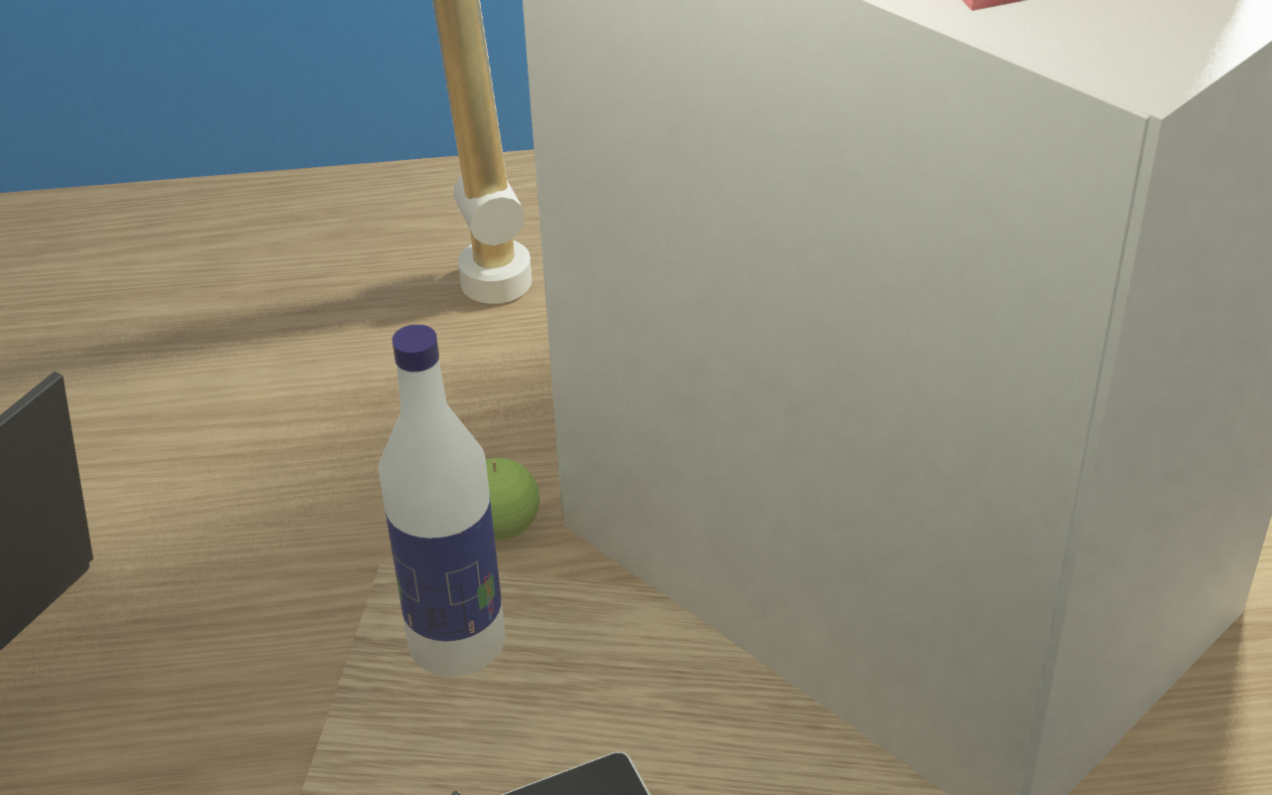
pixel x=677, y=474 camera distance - 1.31 m
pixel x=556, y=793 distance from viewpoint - 1.26 m
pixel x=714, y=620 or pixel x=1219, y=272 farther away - Pixel x=714, y=620
